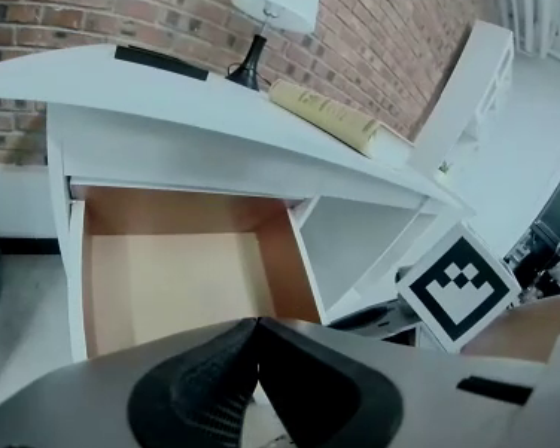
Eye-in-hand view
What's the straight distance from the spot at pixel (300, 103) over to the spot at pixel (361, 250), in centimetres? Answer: 64.5 centimetres
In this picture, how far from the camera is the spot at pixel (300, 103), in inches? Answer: 12.5 inches
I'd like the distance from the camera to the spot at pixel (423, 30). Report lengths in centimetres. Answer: 88.8 centimetres
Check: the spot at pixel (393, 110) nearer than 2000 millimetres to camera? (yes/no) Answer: yes
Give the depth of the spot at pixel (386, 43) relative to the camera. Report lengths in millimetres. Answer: 846 millimetres
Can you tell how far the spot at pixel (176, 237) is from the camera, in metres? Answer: 0.327 metres
